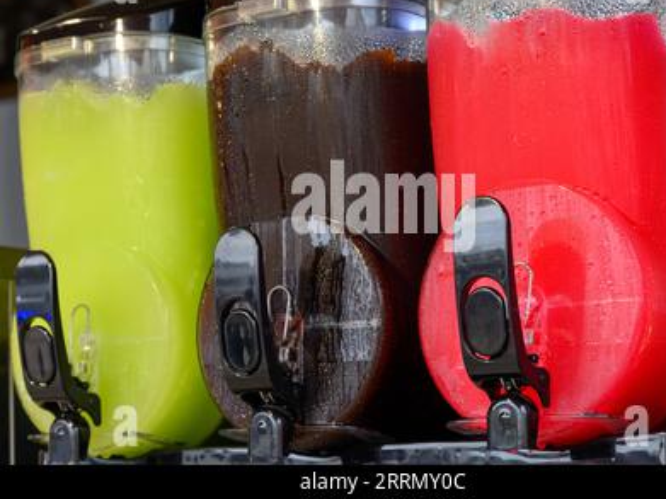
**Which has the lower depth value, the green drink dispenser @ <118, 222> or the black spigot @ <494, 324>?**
The black spigot

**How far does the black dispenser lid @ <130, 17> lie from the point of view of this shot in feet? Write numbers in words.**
Six feet

